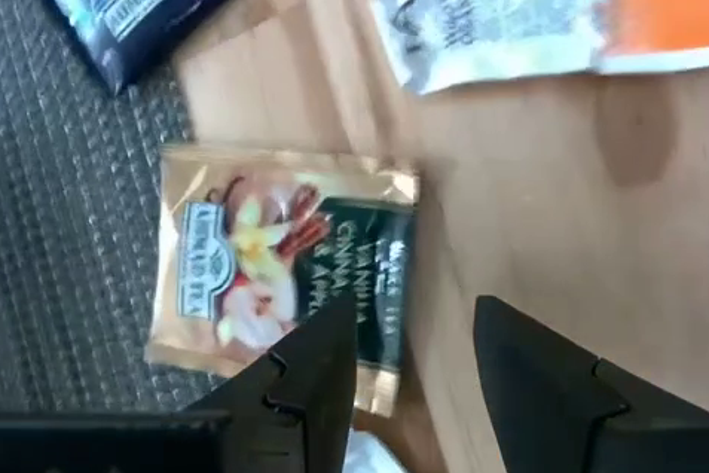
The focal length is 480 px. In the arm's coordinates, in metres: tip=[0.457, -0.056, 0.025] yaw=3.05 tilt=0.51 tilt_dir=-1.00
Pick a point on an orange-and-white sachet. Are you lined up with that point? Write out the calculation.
Orange-and-white sachet: pixel (571, 17)
Where the gripper would land: (438, 313)
Error right in the image: about 0.033 m
Error up in the image: about 0.067 m
Image right, in the arm's axes = (cos(yaw), sin(yaw)) = (cos(3.05), sin(3.05)) = (-0.996, 0.091)
Image up, in the arm's axes = (-sin(yaw), cos(yaw)) = (-0.091, -0.996)
Move = error right * image right + error up * image up = 0.033 * (-0.996, 0.091) + 0.067 * (-0.091, -0.996) = (-0.039, -0.064) m
New position = tip + move = (0.457, -0.056) + (-0.039, -0.064) = (0.418, -0.120) m
Distance to move = sqrt((-0.039)^2 + (-0.064)^2) = 0.075 m
Lined up (within 0.02 m)? 0.075 >= 0.02, so no
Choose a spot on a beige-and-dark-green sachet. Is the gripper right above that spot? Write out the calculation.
Beige-and-dark-green sachet: pixel (281, 280)
Where the gripper would land: (438, 313)
Error right in the image: about -0.042 m
Error up in the image: about 0.008 m
Image right, in the arm's axes = (cos(yaw), sin(yaw)) = (cos(3.05), sin(3.05)) = (-0.996, 0.091)
Image up, in the arm's axes = (-sin(yaw), cos(yaw)) = (-0.091, -0.996)
Move = error right * image right + error up * image up = -0.042 * (-0.996, 0.091) + 0.008 * (-0.091, -0.996) = (0.041, -0.012) m
New position = tip + move = (0.457, -0.056) + (0.041, -0.012) = (0.498, -0.068) m
Distance to move = sqrt(0.041^2 + (-0.012)^2) = 0.043 m
Lined up (within 0.02 m)? 0.043 >= 0.02, so no
